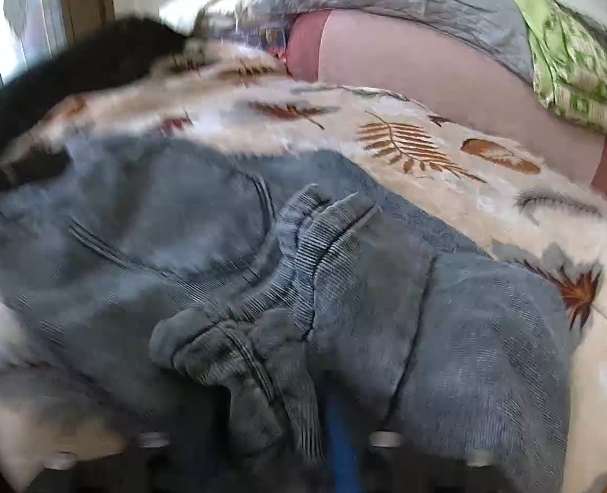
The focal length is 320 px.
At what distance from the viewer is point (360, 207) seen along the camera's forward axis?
5.33 inches

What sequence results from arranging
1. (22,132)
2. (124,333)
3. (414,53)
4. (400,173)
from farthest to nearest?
(414,53) > (22,132) > (400,173) > (124,333)

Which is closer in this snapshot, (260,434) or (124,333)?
(260,434)

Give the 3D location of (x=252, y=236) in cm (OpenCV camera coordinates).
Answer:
(-2.6, -0.5, 16.0)

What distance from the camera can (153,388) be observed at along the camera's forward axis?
101mm

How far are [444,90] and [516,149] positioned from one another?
0.185 metres

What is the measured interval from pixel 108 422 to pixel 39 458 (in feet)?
0.159

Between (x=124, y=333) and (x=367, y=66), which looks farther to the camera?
(x=367, y=66)

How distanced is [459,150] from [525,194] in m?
0.086

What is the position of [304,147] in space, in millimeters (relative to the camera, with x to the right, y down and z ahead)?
(2, -89, 278)

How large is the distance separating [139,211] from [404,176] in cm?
20.1

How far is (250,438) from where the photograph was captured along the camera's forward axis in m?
0.091

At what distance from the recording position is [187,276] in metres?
0.141

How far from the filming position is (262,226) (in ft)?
0.538

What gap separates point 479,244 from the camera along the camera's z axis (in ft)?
0.656

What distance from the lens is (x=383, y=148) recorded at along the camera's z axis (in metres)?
0.291

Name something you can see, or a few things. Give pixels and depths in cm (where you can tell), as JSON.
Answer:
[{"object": "denim", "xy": [250, 335], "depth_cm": 10.8}, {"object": "jeans", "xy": [468, 345]}]

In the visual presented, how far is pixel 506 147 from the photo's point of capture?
355 mm
